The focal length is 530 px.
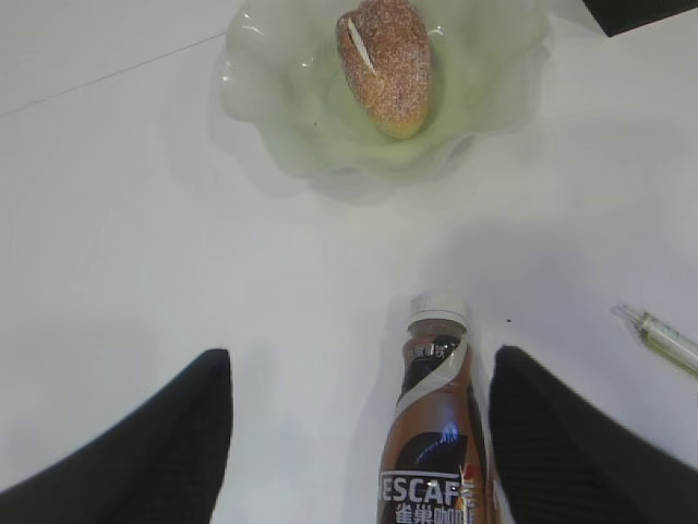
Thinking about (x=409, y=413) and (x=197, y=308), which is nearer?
(x=409, y=413)

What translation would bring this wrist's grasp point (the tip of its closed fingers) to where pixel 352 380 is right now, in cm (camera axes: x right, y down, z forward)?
(-0.1, 5.0, 20.1)

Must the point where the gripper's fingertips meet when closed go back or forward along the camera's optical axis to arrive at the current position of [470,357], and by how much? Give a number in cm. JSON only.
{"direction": "forward", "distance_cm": 16.9}

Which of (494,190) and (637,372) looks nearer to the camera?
(637,372)

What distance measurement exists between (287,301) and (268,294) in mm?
14

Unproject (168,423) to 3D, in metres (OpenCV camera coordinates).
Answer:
(-0.029, 0.028, 0.085)

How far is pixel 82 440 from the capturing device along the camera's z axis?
0.335 m

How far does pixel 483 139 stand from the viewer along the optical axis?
1.234 feet

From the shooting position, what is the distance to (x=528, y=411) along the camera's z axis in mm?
97

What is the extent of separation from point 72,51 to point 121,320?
272 millimetres

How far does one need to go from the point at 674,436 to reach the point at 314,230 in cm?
23.8

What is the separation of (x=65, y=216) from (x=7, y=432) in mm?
156

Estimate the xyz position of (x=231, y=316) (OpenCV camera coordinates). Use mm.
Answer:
(-78, 47, 353)

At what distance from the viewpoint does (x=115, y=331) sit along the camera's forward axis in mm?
363

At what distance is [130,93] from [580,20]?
0.363 m

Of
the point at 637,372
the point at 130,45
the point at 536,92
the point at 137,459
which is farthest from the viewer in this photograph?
the point at 130,45

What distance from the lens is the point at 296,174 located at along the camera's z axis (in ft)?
1.093

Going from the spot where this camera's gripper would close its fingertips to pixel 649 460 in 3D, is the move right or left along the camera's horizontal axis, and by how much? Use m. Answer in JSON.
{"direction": "right", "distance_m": 0.040}

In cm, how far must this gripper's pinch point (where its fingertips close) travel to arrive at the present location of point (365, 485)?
20.3

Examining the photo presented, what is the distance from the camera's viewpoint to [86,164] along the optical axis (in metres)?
0.430

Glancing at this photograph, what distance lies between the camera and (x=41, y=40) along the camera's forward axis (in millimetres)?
500

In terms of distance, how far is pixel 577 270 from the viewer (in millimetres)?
326

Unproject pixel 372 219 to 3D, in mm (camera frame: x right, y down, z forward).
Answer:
(15, -17, 364)

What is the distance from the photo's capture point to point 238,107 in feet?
1.183

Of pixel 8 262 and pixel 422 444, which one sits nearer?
pixel 422 444

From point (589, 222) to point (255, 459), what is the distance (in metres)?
0.248

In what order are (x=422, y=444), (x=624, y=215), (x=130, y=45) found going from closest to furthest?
(x=422, y=444) → (x=624, y=215) → (x=130, y=45)
